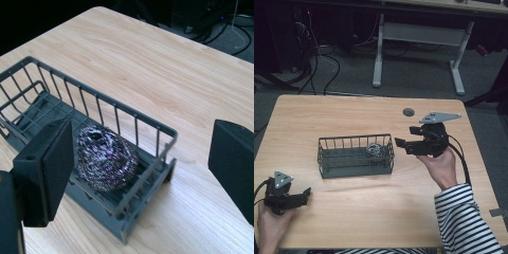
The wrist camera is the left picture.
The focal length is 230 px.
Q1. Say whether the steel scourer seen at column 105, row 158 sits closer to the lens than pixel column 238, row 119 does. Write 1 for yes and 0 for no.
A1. 1

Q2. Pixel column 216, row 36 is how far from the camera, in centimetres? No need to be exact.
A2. 157 cm from the camera.

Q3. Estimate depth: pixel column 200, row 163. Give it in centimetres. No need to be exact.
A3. Roughly 30 cm from the viewpoint.

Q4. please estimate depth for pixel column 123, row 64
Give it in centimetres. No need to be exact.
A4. Somewhere near 44 cm.

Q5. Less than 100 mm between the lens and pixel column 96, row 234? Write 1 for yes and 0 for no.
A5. 0

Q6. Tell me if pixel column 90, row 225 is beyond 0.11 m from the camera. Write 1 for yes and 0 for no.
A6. 1

